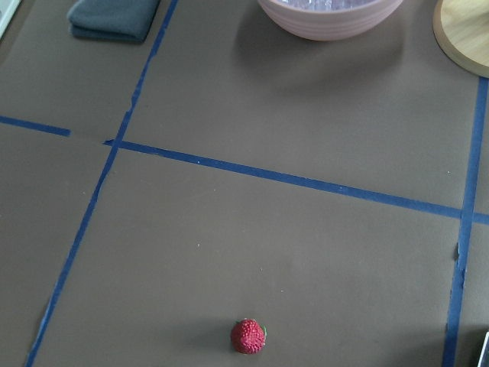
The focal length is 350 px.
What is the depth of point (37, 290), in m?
0.403
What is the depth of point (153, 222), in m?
0.404
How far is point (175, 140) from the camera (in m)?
0.430
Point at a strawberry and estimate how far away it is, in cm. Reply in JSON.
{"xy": [248, 336], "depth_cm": 32.3}
